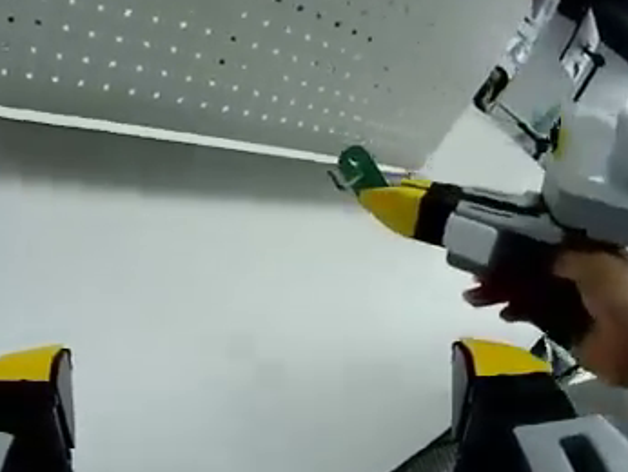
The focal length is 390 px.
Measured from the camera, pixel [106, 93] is 30.4 centimeters away.
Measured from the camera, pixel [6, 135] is 25.6 centimeters away.
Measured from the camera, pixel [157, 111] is 34.7 centimeters away.
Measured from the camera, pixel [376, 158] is 57.8 centimeters away.
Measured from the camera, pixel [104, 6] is 23.9 centimeters away.
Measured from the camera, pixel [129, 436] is 18.5 centimeters away.
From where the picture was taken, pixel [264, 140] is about 44.5 centimeters away.
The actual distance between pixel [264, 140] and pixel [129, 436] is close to 35.3 centimeters.
